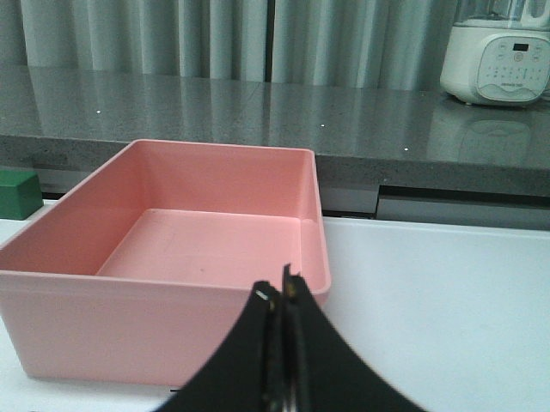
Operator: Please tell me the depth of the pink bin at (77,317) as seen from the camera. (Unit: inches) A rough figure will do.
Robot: 12 in
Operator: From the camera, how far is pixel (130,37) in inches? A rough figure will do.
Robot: 46 in
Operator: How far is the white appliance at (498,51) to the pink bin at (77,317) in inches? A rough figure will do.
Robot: 34 in
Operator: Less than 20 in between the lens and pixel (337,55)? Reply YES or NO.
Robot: NO
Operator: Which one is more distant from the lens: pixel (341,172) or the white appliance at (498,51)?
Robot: the white appliance at (498,51)
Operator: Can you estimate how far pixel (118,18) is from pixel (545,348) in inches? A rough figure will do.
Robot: 47 in
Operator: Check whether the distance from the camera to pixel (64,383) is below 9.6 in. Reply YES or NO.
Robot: NO
